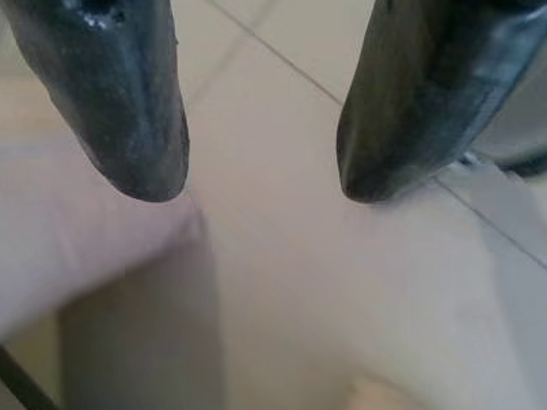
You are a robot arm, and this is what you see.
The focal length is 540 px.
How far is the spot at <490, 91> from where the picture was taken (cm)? Approximately 6.7 cm
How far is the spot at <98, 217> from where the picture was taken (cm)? Approximately 46.7 cm
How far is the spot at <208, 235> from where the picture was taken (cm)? Approximately 72.7 cm
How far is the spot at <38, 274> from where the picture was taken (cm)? Approximately 40.4 cm
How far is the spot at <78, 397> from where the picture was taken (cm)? Approximately 82.0 cm
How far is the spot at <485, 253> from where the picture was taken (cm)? Approximately 63.8 cm
